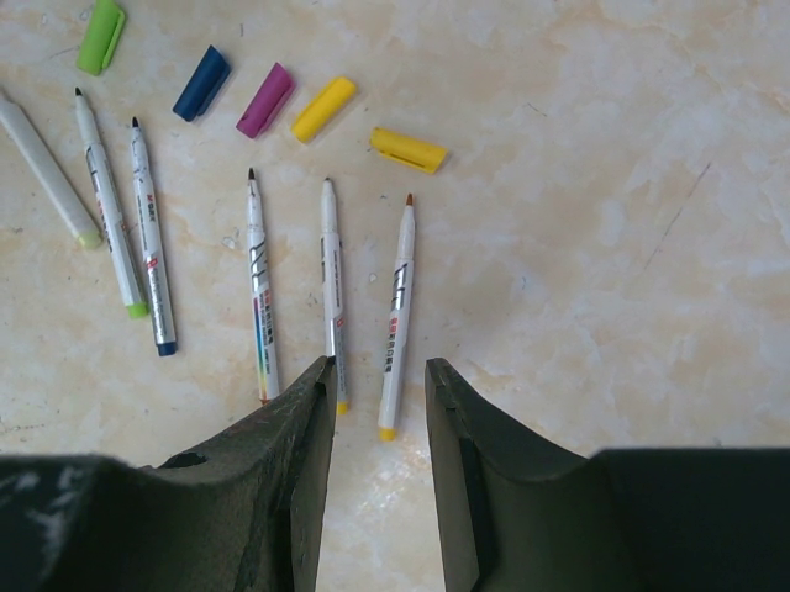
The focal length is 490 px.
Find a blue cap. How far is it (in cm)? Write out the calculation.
Location: (210, 77)
Endpoints: (183, 119), (222, 55)
Size in pixels = sqrt((222 - 183)^2 + (119 - 55)^2) = 75 px
True size ≈ 4.0 cm
Depth = focal length * true size / size in pixels = 490 * 4.0 / 75 = 26.1 cm
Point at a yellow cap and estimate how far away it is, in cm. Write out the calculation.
Location: (415, 153)
Endpoints: (370, 136), (441, 162)
Size in pixels = sqrt((441 - 370)^2 + (162 - 136)^2) = 76 px
True size ≈ 4.1 cm
Depth = focal length * true size / size in pixels = 490 * 4.1 / 76 = 26.4 cm
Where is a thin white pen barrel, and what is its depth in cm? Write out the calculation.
Location: (143, 184)
Endpoints: (135, 128), (166, 343)
Size in pixels = sqrt((166 - 135)^2 + (343 - 128)^2) = 217 px
True size ≈ 12.2 cm
Depth = focal length * true size / size in pixels = 490 * 12.2 / 217 = 27.5 cm
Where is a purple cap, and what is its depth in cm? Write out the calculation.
Location: (278, 85)
Endpoints: (245, 134), (287, 73)
Size in pixels = sqrt((287 - 245)^2 + (134 - 73)^2) = 74 px
True size ≈ 4.0 cm
Depth = focal length * true size / size in pixels = 490 * 4.0 / 74 = 26.5 cm
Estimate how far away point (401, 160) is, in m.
0.26
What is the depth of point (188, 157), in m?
0.27
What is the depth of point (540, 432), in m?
0.27
